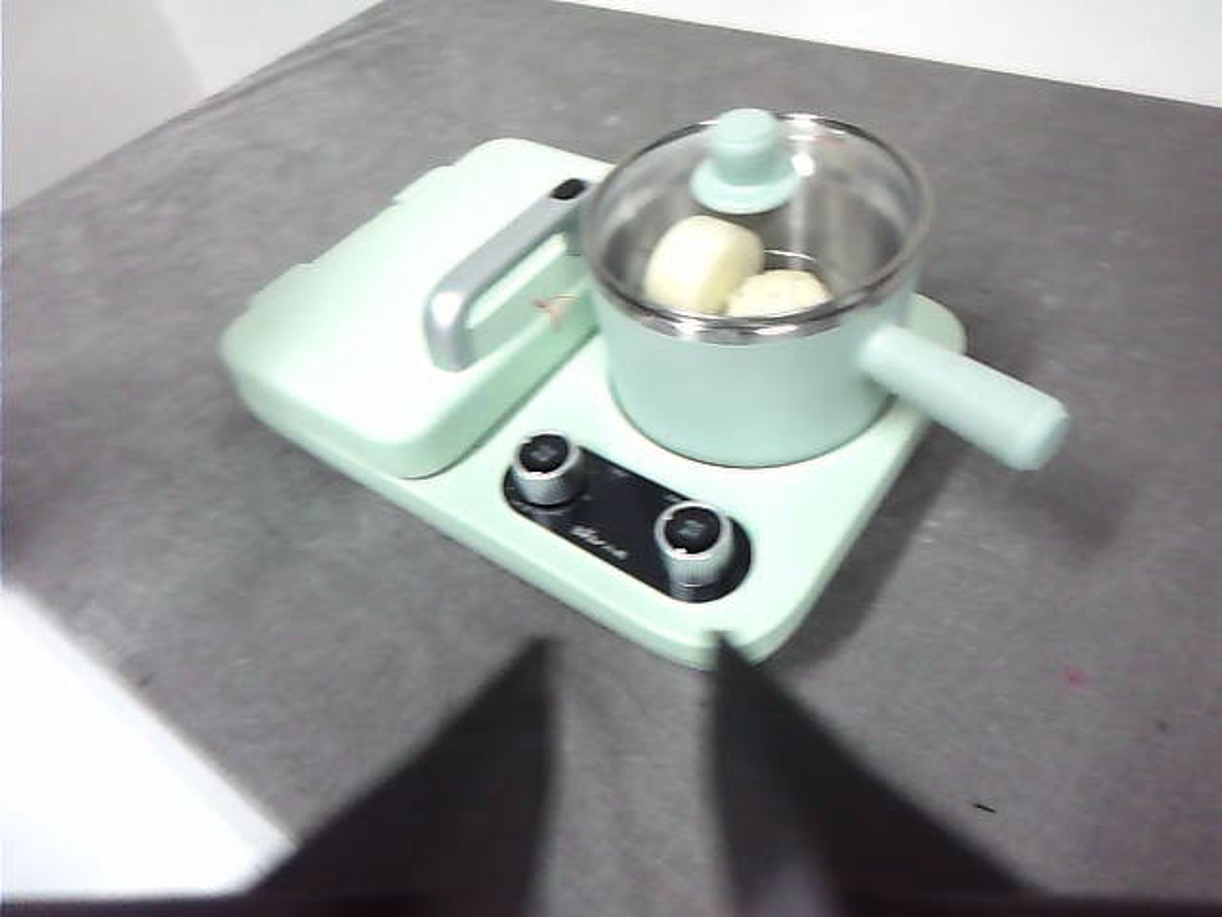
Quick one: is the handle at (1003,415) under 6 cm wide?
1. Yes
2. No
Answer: 1.
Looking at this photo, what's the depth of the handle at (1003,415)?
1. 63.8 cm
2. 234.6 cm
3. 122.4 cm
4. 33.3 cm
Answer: 4.
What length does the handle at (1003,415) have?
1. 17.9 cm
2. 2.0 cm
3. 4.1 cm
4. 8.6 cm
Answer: 4.
